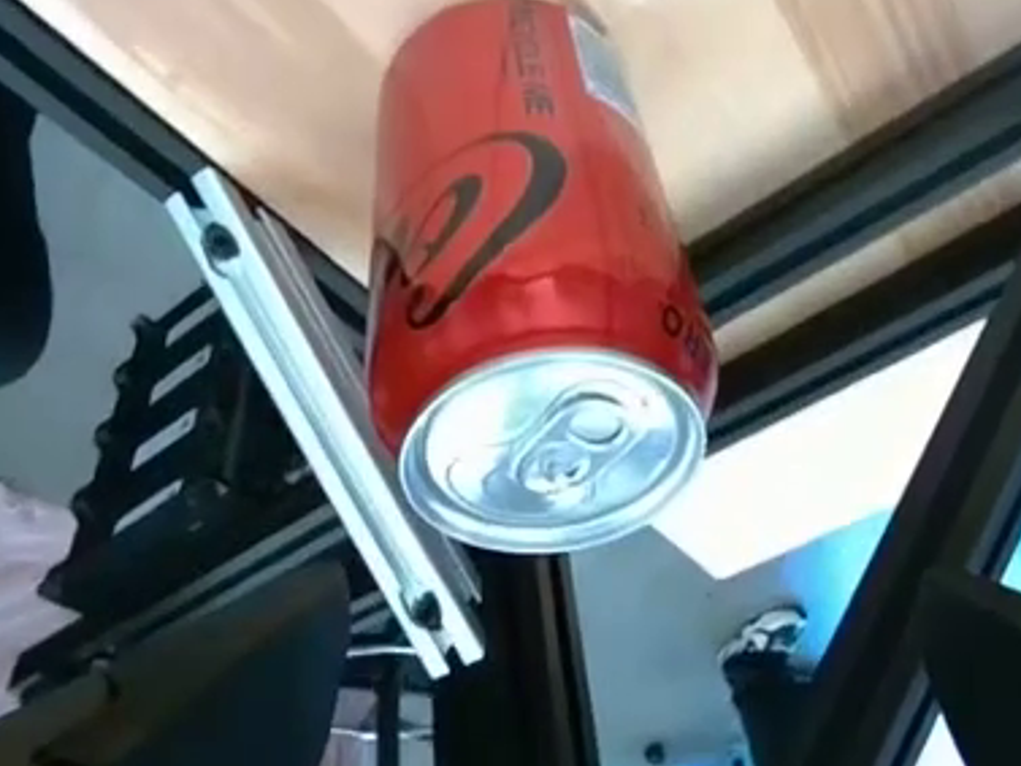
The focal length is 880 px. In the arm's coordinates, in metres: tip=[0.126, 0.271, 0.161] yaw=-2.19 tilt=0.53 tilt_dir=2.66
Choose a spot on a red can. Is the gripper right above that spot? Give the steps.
Red can: pixel (534, 299)
Where the gripper would land: (603, 367)
Error right in the picture ≈ -0.009 m
Error up in the picture ≈ 0.006 m
Picture right, in the arm's axes = (cos(yaw), sin(yaw)) = (cos(-2.19), sin(-2.19)) = (-0.580, -0.814)
Picture up, in the arm's axes = (-sin(yaw), cos(yaw)) = (0.814, -0.580)
Move = error right * picture right + error up * picture up = -0.009 * (-0.580, -0.814) + 0.006 * (0.814, -0.580) = (0.010, 0.004) m
Target = tip + move = (0.126, 0.271) + (0.010, 0.004) = (0.136, 0.275) m
Distance to move = sqrt(0.010^2 + 0.004^2) = 0.011 m
Lined up (within 0.02 m)? 0.011 < 0.02, so yes
